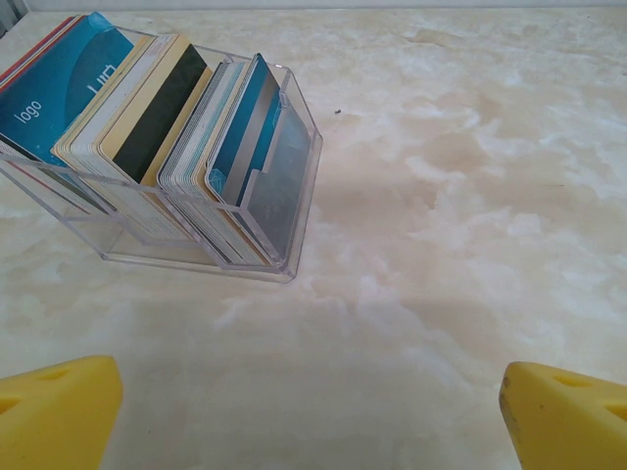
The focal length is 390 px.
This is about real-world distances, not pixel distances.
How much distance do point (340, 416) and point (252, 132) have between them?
0.395 ft

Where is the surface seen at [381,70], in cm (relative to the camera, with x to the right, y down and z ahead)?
(5.6, -12.6, 28.7)

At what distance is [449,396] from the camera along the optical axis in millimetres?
147

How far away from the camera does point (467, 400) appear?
0.145m

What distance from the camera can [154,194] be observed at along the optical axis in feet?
0.482

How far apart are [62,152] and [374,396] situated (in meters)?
0.146

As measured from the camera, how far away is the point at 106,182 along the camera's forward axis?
146 mm

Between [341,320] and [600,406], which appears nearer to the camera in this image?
[600,406]

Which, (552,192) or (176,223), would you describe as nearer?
(176,223)

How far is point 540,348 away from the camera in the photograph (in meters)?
0.157

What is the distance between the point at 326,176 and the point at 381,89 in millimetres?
97

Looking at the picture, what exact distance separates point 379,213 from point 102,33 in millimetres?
160

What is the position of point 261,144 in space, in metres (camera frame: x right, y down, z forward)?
(-0.020, -0.042, 0.171)

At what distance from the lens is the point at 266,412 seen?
0.144 meters

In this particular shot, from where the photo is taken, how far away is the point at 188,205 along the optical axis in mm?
149

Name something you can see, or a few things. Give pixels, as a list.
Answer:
- clear plastic tray [294, 157]

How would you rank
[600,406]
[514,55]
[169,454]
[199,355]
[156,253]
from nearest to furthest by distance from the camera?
[600,406]
[169,454]
[199,355]
[156,253]
[514,55]

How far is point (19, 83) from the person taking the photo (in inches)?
5.71
